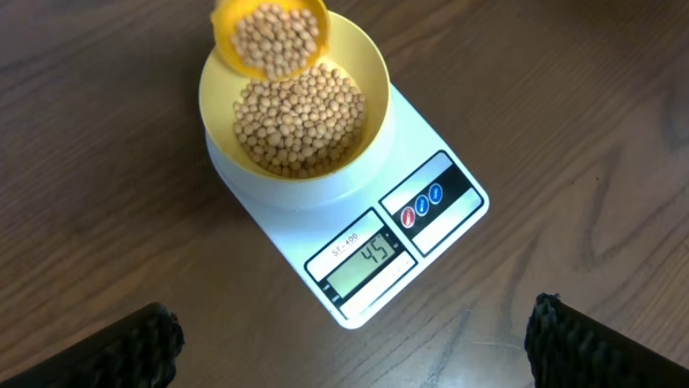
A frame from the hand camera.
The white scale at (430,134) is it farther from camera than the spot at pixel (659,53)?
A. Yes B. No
B
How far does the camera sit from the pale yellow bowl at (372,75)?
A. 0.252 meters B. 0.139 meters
A
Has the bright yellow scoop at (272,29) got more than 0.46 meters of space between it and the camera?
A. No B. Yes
A
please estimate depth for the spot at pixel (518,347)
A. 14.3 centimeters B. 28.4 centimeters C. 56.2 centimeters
B
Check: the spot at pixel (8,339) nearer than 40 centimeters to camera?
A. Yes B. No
A
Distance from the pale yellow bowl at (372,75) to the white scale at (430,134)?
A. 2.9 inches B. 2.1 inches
A
